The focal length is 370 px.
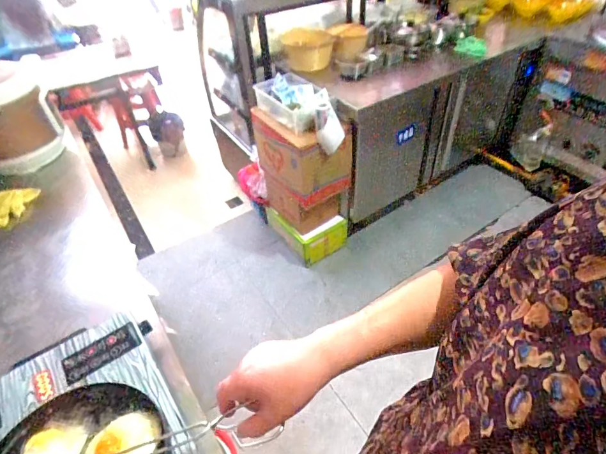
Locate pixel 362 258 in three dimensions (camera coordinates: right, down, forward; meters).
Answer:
(0.311, 0.164, 1.897)

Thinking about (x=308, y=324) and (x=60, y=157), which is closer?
(x=60, y=157)

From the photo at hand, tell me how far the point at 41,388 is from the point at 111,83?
2.278m

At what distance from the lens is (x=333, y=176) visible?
1.575 m

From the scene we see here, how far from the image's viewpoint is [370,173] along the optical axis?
5.439ft

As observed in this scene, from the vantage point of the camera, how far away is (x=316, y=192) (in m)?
1.638

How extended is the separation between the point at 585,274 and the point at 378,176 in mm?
1501

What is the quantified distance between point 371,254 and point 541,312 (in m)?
1.730

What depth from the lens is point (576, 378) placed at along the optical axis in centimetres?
18.0

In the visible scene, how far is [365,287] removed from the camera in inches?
69.59

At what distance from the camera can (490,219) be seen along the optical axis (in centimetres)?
179.3

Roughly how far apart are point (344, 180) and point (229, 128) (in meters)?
0.856

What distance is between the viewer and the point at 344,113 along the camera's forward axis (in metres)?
1.318

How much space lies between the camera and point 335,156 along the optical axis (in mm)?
1451

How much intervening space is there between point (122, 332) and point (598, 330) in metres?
0.696

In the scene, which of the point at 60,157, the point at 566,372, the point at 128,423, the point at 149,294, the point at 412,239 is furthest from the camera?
the point at 412,239

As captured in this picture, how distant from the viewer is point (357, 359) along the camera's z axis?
39.5 centimetres

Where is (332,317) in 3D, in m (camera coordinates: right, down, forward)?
(0.137, 0.412, 1.681)

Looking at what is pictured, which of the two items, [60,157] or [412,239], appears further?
[412,239]

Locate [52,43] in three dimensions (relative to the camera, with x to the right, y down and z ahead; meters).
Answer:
(-1.406, -1.041, 2.190)

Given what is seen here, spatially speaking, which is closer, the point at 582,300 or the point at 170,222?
the point at 582,300

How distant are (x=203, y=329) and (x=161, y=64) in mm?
1534

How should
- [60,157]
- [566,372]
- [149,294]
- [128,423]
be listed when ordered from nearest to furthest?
[566,372] → [128,423] → [60,157] → [149,294]
